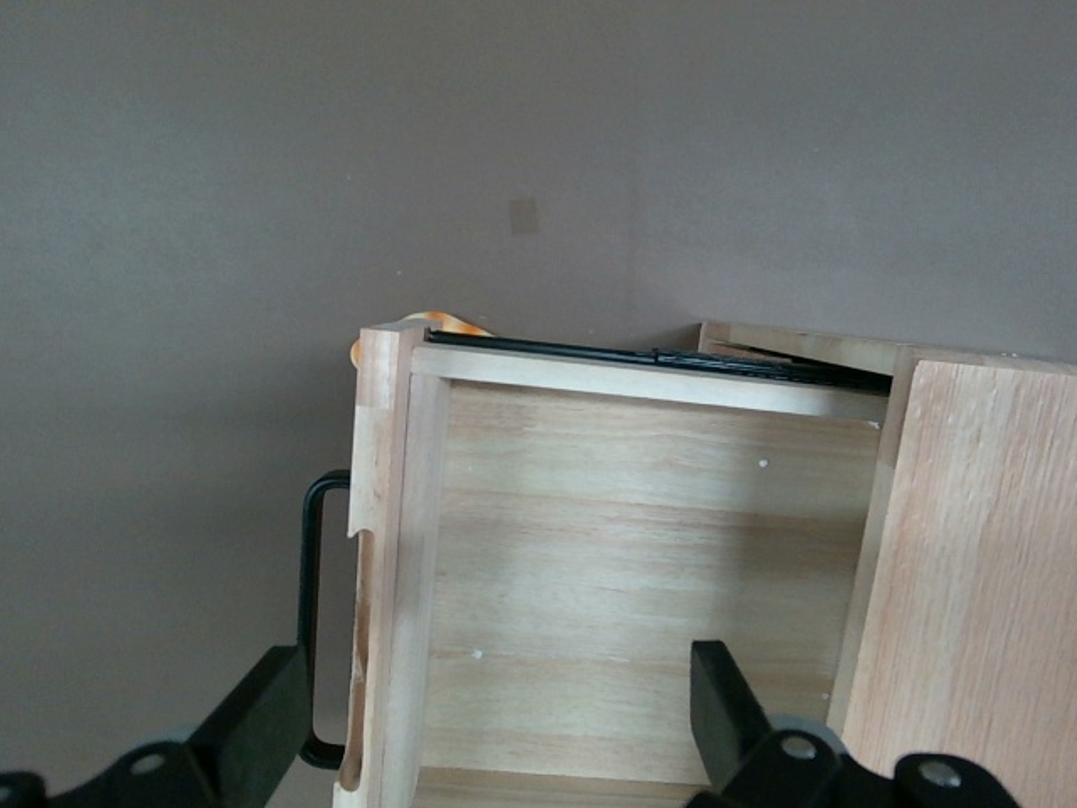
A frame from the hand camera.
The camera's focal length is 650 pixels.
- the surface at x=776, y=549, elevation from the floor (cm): 21
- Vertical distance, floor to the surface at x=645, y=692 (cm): 21
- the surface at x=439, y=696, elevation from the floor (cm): 21
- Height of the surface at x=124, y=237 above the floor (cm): 0
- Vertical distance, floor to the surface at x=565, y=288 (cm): 0
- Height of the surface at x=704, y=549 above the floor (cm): 21
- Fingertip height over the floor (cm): 44
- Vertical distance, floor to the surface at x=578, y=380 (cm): 28
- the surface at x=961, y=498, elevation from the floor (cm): 33
